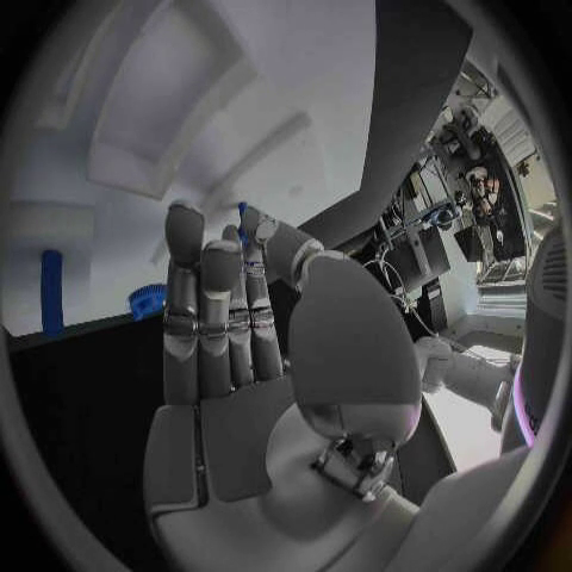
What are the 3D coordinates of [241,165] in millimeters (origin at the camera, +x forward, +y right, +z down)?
(93, -27, -64)

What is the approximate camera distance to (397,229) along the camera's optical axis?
38.01 inches

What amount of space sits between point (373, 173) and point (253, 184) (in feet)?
0.579

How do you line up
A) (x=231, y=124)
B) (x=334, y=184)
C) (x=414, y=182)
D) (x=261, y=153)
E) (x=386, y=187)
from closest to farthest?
(x=231, y=124)
(x=261, y=153)
(x=334, y=184)
(x=386, y=187)
(x=414, y=182)

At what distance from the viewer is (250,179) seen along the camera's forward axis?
0.108m

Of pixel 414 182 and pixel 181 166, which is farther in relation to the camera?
pixel 414 182

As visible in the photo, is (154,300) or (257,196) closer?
(257,196)

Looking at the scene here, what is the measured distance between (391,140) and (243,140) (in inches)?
6.30

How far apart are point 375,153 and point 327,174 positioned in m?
0.069

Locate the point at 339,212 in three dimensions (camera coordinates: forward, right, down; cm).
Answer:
(27.6, 10.7, -10.8)

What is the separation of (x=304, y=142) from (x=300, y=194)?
2.46 inches

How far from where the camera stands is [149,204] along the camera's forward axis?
0.080m

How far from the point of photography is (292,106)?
0.069 m

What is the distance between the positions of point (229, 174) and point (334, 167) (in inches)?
4.00

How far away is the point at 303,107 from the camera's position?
0.071m

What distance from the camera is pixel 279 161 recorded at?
0.104 meters

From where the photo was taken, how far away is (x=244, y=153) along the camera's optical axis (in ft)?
0.284

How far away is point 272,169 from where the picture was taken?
0.355 feet

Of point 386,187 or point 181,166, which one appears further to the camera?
point 386,187

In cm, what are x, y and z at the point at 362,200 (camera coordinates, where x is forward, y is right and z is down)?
(26.5, 15.3, -12.8)

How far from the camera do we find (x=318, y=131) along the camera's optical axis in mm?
91

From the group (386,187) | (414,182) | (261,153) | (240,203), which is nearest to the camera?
(261,153)

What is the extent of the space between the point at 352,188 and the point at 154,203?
0.226 meters
